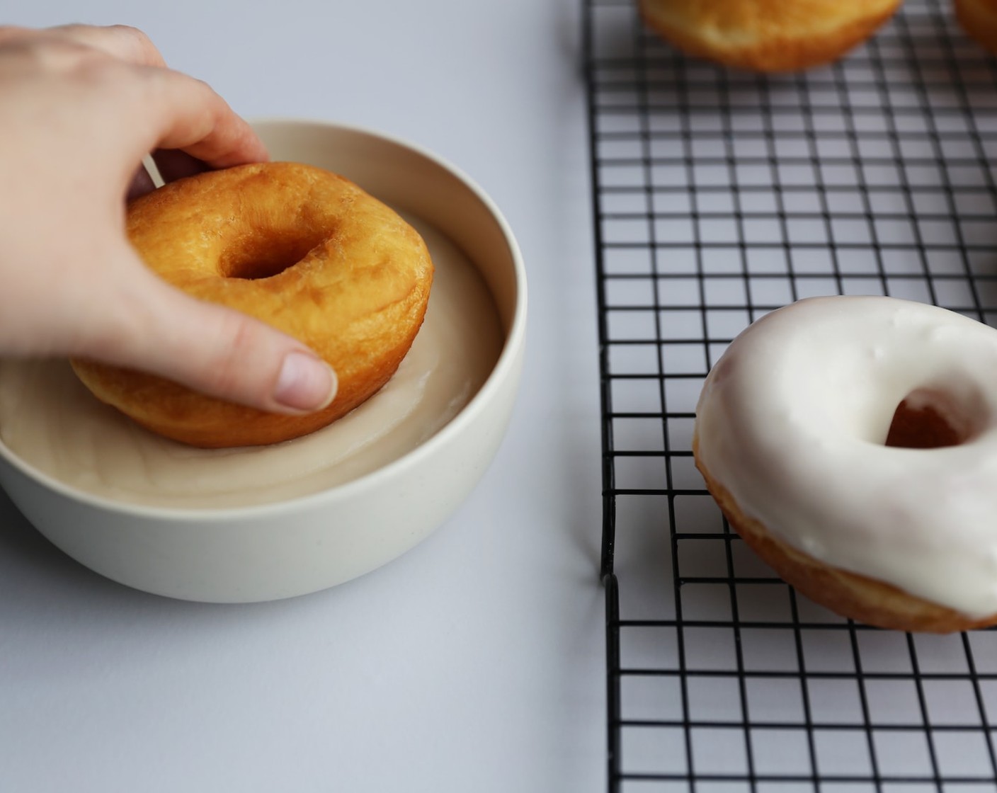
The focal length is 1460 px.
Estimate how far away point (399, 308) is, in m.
0.348
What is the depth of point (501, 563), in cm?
37.9
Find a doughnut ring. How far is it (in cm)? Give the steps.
Position in the image: (275, 282)
Endpoints: (81, 378), (413, 229)
Size in pixels = √((413 - 81)² + (378 - 229)²) = 364 px
True size ≈ 8.7 cm
Distance from the camera = focal length × true size / size in pixels = 1460 × 8.7 / 364 = 34.9 cm
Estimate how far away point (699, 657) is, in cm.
35.3
